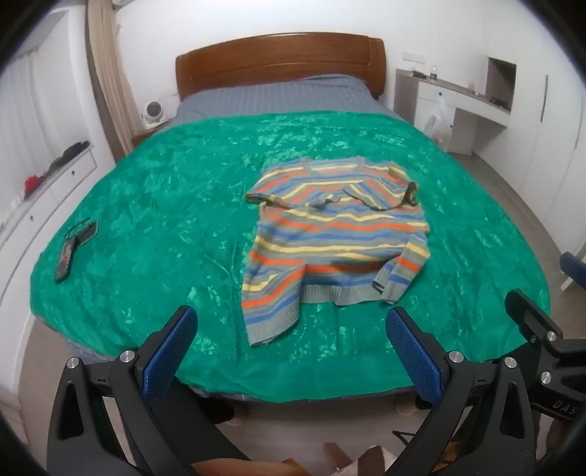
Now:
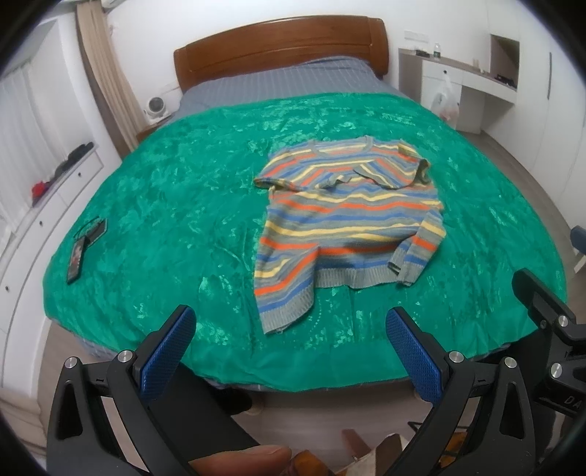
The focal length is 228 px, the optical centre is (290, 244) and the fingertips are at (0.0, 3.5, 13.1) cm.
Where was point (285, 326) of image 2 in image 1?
[270, 338]
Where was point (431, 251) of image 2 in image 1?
[415, 271]
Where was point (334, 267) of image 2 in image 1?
[320, 284]
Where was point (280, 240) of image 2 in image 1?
[269, 256]
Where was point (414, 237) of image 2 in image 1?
[399, 257]
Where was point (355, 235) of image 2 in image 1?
[342, 254]
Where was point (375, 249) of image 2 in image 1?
[360, 269]
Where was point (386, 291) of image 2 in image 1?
[369, 308]
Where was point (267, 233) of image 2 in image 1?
[256, 248]
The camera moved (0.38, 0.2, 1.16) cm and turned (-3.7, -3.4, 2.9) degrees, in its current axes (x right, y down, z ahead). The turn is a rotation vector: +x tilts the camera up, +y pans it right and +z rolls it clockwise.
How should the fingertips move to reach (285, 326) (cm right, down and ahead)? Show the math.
Same point in image 1: (270, 338)
Lens distortion: small
Corrected for the turn = (270, 338) rotated by (3.7, 3.4, -2.9) degrees = (288, 321)
Shift in y = 321 - 326 = -5 px, too small to triangulate
Estimated depth ~ 29.6 cm
Right of the camera ~ -0.8 cm
Down from the camera ~ 11.2 cm
Offset = (right, down, depth) - fingertips = (-0.8, 11.2, 29.6) - (0.0, 3.5, 13.1) = (-0.8, 7.7, 16.5) cm
If I closed now, would that point be between the fingertips? no
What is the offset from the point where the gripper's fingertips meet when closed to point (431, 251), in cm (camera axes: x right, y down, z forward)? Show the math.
Same point in image 1: (415, 271)
Lens distortion: too large to triangulate
Estimated depth ~ 29.1 cm
Right of the camera ~ 20.8 cm
Down from the camera ~ 1.0 cm
Offset = (right, down, depth) - fingertips = (20.8, 1.0, 29.1) - (0.0, 3.5, 13.1) = (20.8, -2.5, 16.0) cm
If I closed now, would that point be between the fingertips? no
